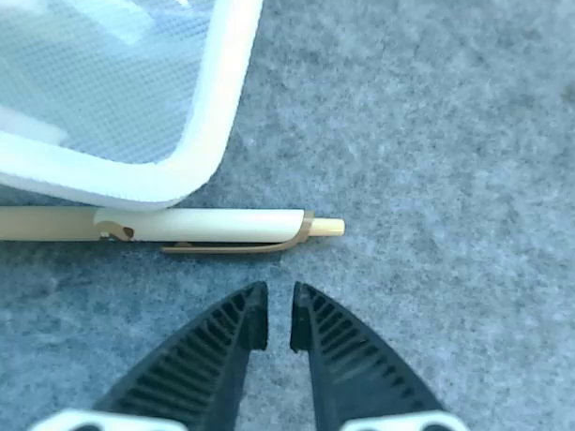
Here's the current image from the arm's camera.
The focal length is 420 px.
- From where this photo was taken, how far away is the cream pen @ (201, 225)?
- about 0.129 m
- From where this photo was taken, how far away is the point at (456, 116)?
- about 0.150 m
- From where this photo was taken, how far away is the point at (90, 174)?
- about 0.104 m
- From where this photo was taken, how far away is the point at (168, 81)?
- about 0.147 m
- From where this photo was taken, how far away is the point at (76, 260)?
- about 0.138 m
